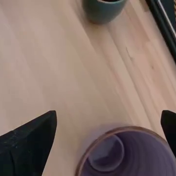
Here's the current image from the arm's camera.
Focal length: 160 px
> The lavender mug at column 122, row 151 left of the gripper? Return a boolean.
false
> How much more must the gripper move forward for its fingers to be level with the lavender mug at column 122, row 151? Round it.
0.08 m
